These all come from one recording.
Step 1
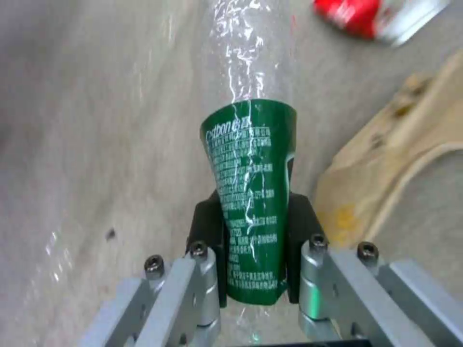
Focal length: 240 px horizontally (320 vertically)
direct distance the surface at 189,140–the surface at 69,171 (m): 0.166
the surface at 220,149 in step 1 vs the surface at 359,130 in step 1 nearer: surface at 220,149 in step 1
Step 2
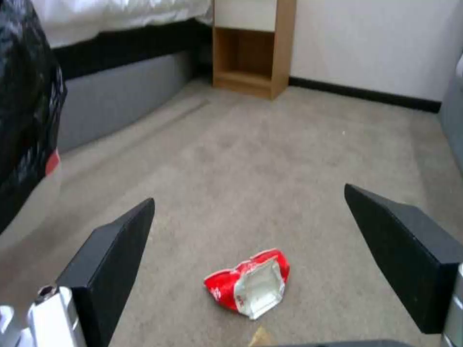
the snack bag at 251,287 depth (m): 0.444
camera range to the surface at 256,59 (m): 1.614
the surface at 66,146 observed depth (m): 0.866
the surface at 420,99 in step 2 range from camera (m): 1.306
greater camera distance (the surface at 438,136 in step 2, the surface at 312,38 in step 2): surface at 312,38 in step 2
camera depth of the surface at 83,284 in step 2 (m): 0.073
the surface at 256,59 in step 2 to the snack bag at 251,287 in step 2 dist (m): 1.387
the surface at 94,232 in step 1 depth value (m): 0.288
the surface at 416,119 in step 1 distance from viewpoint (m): 0.209
